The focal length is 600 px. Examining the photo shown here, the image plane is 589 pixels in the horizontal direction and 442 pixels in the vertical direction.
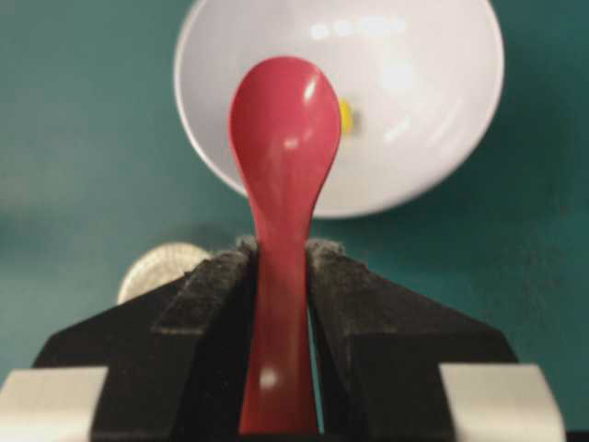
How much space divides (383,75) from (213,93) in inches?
3.84

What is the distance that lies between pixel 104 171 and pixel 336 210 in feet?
0.523

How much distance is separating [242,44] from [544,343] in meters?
0.229

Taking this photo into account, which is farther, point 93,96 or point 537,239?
point 93,96

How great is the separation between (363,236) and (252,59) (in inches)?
4.80

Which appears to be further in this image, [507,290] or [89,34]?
[89,34]

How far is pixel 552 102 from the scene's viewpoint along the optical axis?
34.0 cm

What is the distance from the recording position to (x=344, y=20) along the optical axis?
0.348 metres

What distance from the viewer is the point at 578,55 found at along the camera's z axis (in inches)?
13.66

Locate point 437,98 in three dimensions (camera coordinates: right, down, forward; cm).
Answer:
(7.9, -7.1, 32.2)

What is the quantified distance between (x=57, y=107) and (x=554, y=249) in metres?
0.304

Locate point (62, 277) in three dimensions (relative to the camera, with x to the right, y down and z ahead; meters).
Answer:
(-0.131, 0.027, 0.342)

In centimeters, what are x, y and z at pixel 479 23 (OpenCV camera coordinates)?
(9.4, -10.3, 29.7)

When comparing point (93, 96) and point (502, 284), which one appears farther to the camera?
point (93, 96)

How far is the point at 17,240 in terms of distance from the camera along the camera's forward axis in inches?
13.78

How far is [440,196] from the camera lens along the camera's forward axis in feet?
1.077

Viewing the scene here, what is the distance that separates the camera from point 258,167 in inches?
6.98

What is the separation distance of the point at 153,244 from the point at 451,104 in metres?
0.180

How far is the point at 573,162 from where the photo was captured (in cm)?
32.6

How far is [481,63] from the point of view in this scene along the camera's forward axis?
29.6cm

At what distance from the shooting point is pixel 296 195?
0.173m
